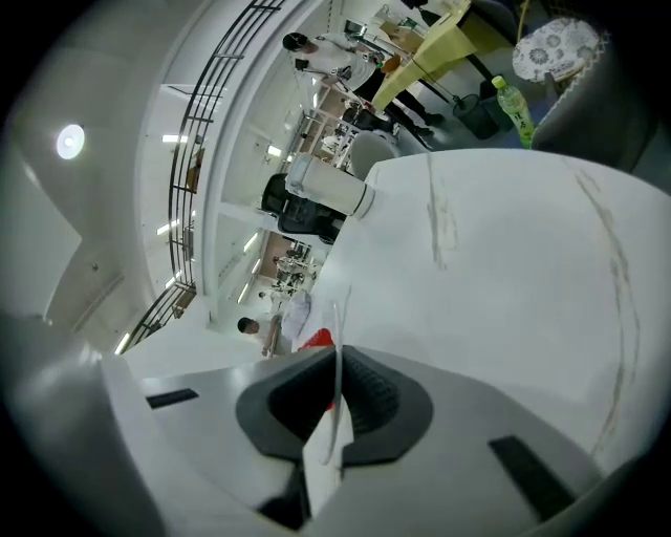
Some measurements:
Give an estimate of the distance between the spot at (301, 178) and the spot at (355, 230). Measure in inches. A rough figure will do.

6 inches.

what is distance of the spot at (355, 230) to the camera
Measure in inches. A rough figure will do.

14 inches.

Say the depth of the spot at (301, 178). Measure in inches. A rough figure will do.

11 inches.

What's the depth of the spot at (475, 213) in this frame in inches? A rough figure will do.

4 inches.

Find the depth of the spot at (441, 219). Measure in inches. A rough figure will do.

6 inches.

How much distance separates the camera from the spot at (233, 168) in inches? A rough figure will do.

92 inches.

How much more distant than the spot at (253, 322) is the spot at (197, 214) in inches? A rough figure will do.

25 inches.

